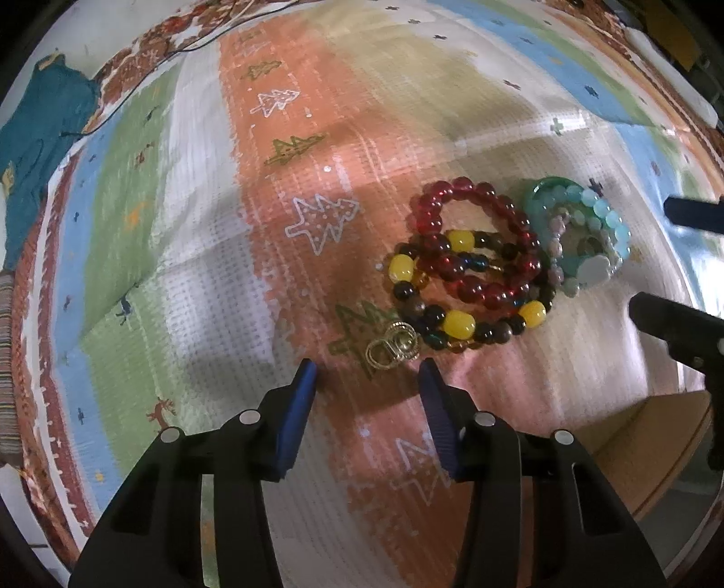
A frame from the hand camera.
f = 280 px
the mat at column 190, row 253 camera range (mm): 143
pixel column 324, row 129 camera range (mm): 163
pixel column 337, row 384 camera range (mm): 123
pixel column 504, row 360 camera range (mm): 124
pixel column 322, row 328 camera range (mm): 131
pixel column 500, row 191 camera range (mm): 145
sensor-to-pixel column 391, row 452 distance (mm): 112
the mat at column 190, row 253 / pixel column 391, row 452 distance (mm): 156
